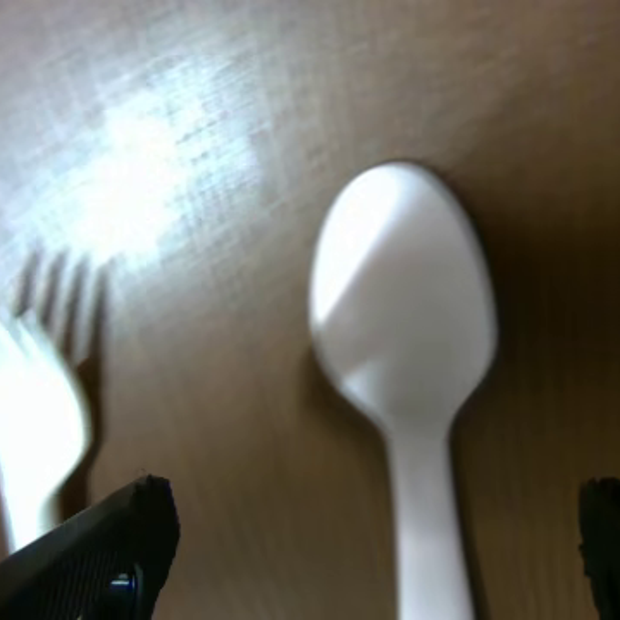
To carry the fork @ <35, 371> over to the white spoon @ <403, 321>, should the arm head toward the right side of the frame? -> yes
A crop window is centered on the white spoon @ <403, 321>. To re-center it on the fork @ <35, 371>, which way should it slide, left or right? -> left
